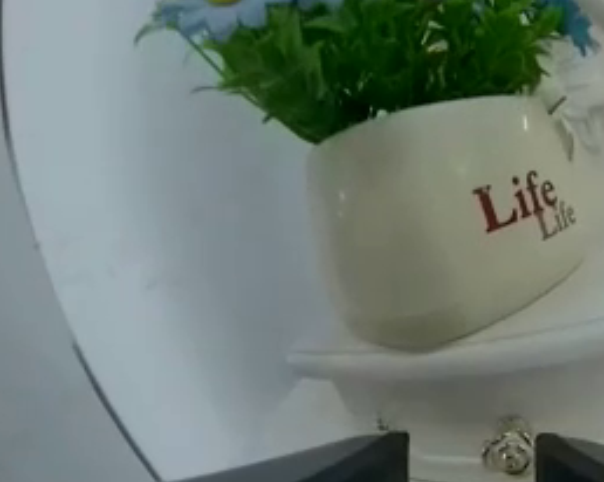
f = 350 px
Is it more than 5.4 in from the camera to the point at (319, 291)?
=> Yes.
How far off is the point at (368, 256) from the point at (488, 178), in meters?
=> They're about 0.047 m apart.
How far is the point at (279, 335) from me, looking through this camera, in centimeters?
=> I'd say 36.7 cm.
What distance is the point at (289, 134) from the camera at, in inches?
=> About 12.1 in.
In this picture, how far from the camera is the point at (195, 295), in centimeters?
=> 42.5 cm, roughly.
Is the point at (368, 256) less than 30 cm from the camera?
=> Yes.
